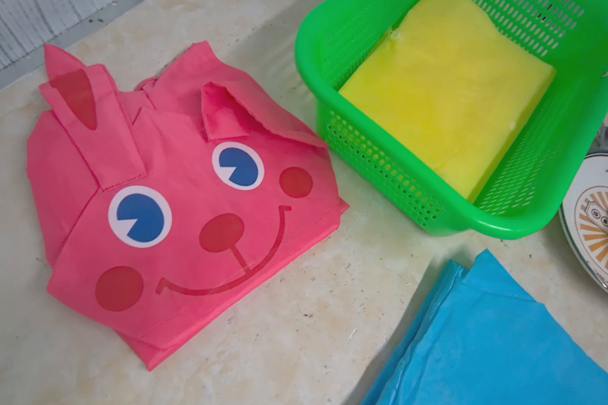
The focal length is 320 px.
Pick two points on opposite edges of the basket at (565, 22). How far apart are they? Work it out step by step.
Physical size ≈ 27.2 cm
Edge pixels: (315, 8), (588, 147)
Size in pixels = √((588 - 315)² + (147 - 8)²) = 306 px
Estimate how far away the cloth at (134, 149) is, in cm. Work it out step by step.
Physical size ≈ 29.0 cm
Edge pixels: (58, 48), (245, 294)
Size in pixels = √((245 - 58)² + (294 - 48)²) = 309 px
Distance = focal length × physical size / size in pixels = 320 × 29.0 / 309 = 30.0 cm
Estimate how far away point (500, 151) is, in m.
0.363
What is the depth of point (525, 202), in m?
0.278
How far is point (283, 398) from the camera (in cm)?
26.8
